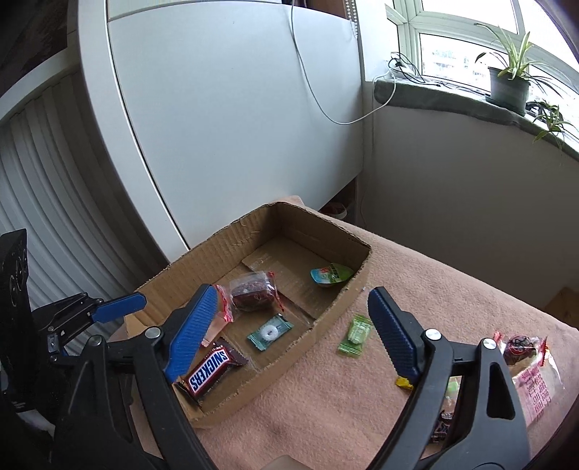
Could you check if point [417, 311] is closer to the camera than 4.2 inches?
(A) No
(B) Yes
(A) No
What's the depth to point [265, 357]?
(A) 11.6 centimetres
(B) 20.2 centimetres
(B) 20.2 centimetres
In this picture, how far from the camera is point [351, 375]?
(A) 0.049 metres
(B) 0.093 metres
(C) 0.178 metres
(C) 0.178 metres
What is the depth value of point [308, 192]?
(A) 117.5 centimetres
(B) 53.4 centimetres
(B) 53.4 centimetres
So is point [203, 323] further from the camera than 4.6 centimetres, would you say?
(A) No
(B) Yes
(B) Yes
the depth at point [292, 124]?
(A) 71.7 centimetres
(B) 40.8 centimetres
(B) 40.8 centimetres
